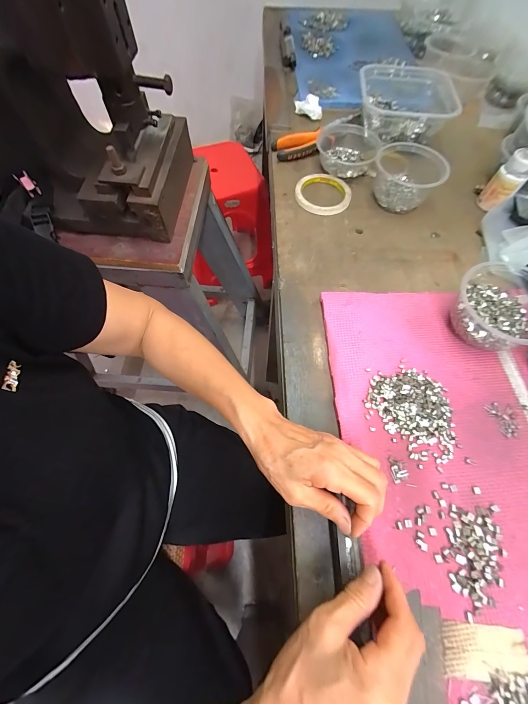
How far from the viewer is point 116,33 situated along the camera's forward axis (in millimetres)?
330

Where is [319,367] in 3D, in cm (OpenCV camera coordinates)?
(7.3, 2.1, 36.8)

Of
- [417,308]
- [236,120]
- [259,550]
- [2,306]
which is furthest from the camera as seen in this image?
[236,120]

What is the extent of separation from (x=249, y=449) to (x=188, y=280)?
368mm

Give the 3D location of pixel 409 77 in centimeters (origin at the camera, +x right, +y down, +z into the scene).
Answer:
(28.4, -53.7, 54.9)

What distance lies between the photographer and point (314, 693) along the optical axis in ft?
0.583

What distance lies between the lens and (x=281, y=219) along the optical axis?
1.534ft

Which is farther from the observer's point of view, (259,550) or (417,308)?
(259,550)

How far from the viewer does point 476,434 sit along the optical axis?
322 mm

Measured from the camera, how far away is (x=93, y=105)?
46.6cm

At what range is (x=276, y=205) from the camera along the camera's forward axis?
487mm

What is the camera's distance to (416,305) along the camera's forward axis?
1.297ft

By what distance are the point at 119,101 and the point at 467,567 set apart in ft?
2.251

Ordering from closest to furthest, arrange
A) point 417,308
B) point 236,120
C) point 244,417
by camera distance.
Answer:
point 244,417
point 417,308
point 236,120

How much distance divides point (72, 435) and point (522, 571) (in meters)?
0.433

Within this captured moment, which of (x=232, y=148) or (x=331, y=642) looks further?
(x=232, y=148)

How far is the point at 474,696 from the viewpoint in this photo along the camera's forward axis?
230 millimetres

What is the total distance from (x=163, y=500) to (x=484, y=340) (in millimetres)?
470

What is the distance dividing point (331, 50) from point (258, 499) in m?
1.034

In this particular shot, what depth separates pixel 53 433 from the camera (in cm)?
22.1

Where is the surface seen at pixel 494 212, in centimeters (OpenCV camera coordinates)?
(39.6, -24.0, 48.2)

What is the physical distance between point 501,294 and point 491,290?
0.048ft

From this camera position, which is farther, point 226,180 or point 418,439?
point 226,180
